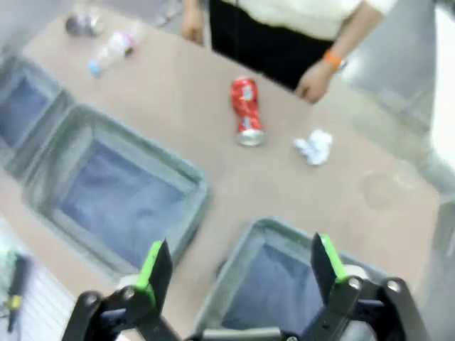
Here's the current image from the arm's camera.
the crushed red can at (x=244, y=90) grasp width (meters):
0.04
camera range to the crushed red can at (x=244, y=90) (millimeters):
477
